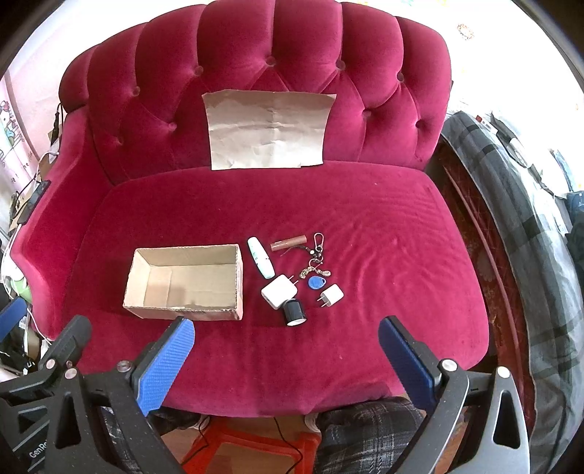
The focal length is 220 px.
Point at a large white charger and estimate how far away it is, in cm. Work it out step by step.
Position in the image: (279, 291)
Opposite edges: (271, 282), (286, 301)
Apparent size = √((286 - 271)² + (301 - 282)²) = 24 px
Real size ≈ 4.4 cm
Distance = focal length × real size / apparent size = 220 × 4.4 / 24 = 40.3 cm
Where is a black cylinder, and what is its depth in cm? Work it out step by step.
Position in the image: (294, 311)
Opposite edges: (288, 300), (298, 325)
Apparent size = √((298 - 288)² + (325 - 300)²) = 27 px
Real size ≈ 4.6 cm
Distance = focal length × real size / apparent size = 220 × 4.6 / 27 = 37.5 cm
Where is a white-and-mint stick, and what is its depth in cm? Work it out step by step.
Position in the image: (260, 257)
Opposite edges: (250, 237), (271, 278)
Apparent size = √((271 - 250)² + (278 - 237)²) = 46 px
Real size ≈ 9.1 cm
Distance = focal length × real size / apparent size = 220 × 9.1 / 46 = 43.5 cm
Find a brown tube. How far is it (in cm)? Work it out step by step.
Position in the image: (288, 242)
Opposite edges: (270, 248), (306, 239)
Apparent size = √((306 - 270)² + (248 - 239)²) = 37 px
Real size ≈ 7.5 cm
Distance = focal length × real size / apparent size = 220 × 7.5 / 37 = 44.6 cm
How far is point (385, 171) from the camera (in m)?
0.593
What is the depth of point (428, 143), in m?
0.562
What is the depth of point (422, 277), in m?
0.436
